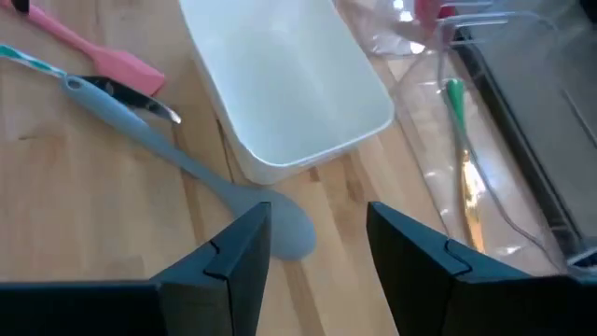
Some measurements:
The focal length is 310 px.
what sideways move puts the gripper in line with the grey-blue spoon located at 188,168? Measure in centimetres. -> left by 11.3
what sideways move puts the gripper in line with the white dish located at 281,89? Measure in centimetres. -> left by 2.9
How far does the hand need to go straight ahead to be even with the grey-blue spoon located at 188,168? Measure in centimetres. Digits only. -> 16.8
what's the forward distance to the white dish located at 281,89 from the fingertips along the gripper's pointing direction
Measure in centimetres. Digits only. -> 25.2
